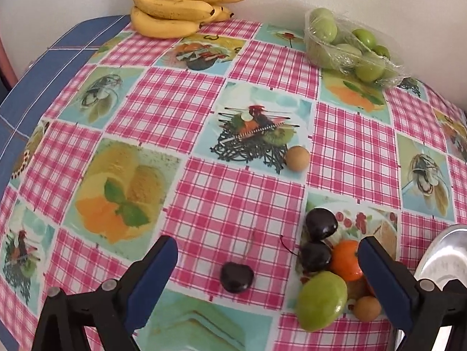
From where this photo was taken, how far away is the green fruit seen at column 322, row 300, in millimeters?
Roughly 150 millimeters.
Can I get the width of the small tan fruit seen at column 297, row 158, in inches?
Best guess: 1.0 inches.
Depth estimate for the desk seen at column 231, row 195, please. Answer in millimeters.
About 212 millimeters.
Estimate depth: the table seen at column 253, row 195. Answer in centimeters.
Around 21.5 centimeters.
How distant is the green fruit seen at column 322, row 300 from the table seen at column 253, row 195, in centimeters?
Approximately 11.6 centimeters.
